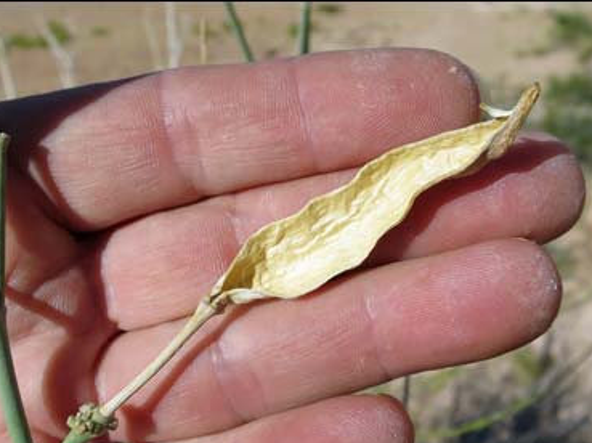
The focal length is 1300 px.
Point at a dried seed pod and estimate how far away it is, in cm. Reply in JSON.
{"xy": [342, 223], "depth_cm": 23.5}
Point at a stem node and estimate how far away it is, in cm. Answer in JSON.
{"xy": [90, 421], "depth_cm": 22.0}
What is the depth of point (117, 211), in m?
0.255
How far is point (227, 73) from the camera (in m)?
0.249
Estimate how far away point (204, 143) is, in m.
0.249
